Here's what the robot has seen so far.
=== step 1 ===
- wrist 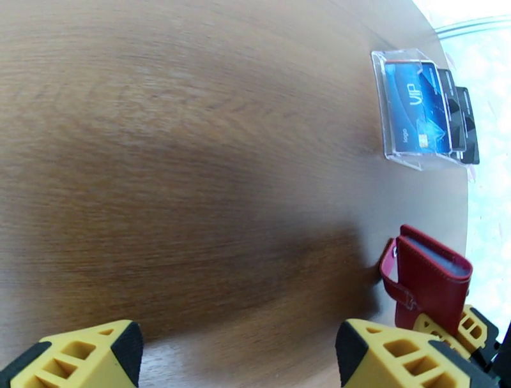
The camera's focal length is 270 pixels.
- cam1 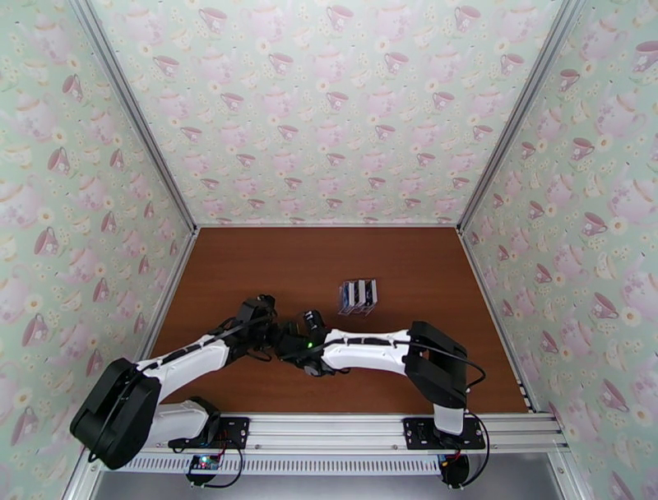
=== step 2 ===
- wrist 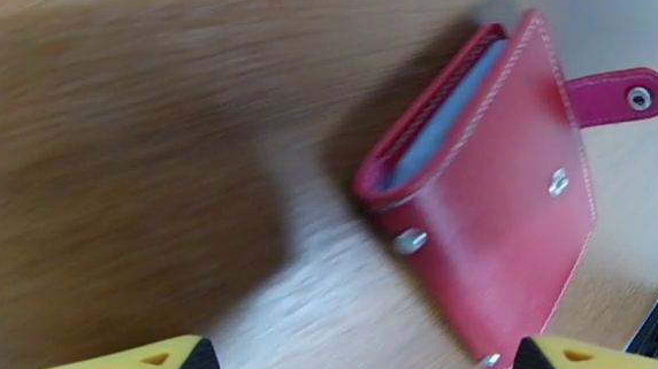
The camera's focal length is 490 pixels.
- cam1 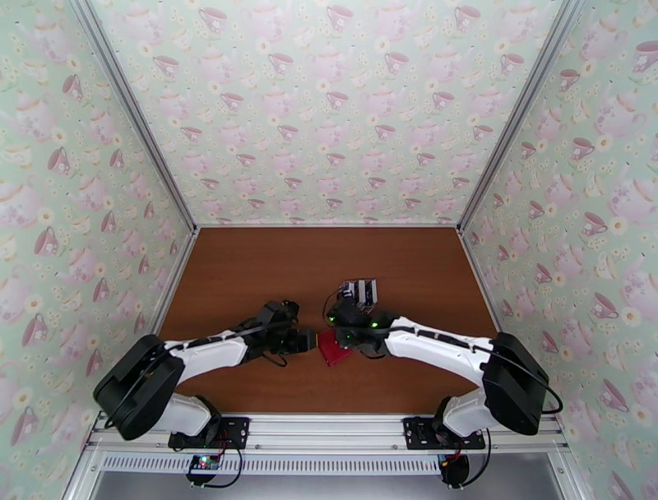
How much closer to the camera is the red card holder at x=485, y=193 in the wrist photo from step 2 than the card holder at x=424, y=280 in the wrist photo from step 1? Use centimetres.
2.2 cm.

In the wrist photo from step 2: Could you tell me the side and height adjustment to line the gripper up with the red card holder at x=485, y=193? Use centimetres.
2.7 cm to the right, 0.9 cm up.

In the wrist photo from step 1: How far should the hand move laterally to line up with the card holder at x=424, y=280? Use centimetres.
12.2 cm to the right.

